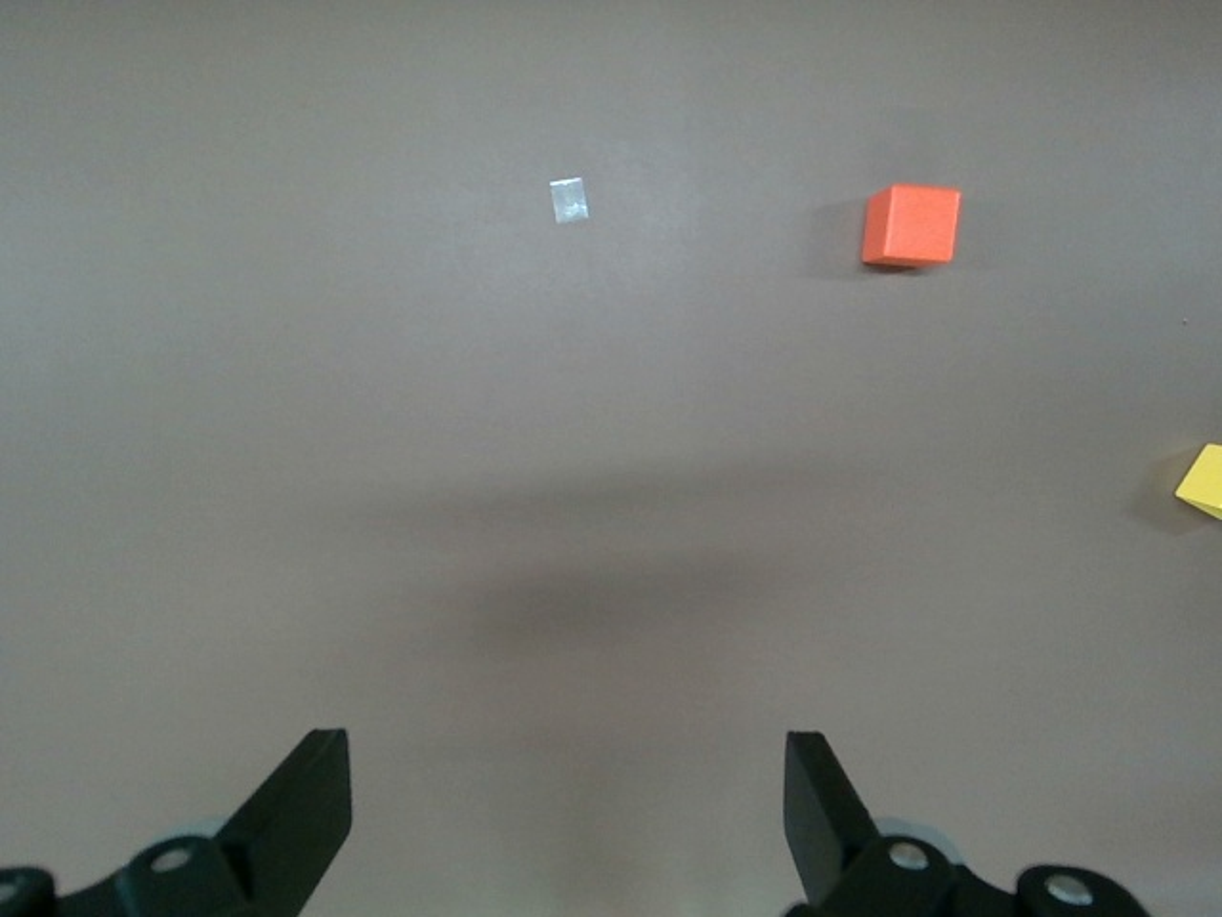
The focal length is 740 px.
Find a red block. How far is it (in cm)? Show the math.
Position in the image: (909, 218)
Endpoints: (866, 222), (955, 229)
Span in pixels = √((955 - 866)² + (229 - 222)²) = 89 px
Real span ≈ 6.1 cm
Depth = focal length × real span / span in pixels = 740 × 6.1 / 89 = 50.7 cm
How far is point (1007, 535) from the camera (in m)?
0.61
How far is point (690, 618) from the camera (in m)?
0.62
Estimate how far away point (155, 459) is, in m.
0.58
